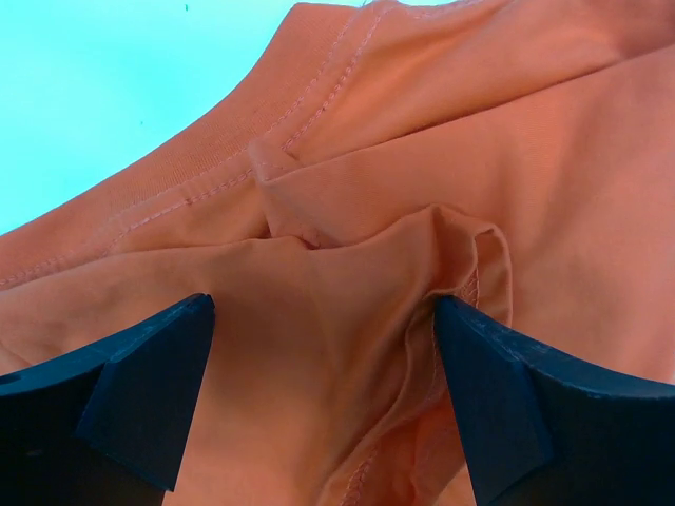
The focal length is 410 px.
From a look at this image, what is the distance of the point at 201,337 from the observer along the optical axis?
13.9cm

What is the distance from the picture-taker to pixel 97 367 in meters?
0.083

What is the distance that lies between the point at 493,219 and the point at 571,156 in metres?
0.032

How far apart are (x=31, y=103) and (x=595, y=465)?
0.210 m

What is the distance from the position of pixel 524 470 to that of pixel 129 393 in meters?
0.085

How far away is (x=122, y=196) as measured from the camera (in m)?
0.155

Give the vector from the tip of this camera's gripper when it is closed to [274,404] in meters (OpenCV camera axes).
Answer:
(-0.019, 0.039, 0.008)

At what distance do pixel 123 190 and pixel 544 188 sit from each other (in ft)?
0.494

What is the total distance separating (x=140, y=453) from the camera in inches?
3.82

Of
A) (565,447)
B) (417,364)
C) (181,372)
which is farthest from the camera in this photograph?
(417,364)

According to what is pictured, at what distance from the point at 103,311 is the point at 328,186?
0.093m

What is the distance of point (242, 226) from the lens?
0.148 metres

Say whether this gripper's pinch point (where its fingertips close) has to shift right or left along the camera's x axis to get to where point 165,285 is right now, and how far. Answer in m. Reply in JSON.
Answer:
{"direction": "left", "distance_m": 0.058}

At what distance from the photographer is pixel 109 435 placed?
0.276ft

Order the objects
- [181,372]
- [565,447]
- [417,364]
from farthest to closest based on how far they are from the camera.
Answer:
[417,364] > [181,372] > [565,447]

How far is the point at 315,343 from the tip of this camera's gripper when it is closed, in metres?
0.015

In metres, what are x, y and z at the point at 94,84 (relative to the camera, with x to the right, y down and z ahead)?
(-0.095, -0.067, 0.157)

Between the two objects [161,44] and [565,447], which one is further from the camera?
[161,44]

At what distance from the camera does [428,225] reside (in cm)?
13.6

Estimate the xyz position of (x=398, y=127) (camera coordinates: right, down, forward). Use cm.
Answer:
(1.9, -4.4, 13.8)

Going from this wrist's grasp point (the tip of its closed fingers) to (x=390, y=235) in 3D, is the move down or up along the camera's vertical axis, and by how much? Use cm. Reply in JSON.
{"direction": "up", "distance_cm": 2.4}

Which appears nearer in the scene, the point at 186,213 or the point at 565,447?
the point at 565,447

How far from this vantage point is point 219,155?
148 millimetres

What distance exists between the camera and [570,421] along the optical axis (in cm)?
6.4

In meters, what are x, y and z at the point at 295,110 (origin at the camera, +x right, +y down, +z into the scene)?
(-0.015, -0.051, 0.142)

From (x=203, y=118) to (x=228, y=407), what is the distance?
10.9cm

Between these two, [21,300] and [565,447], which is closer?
[565,447]
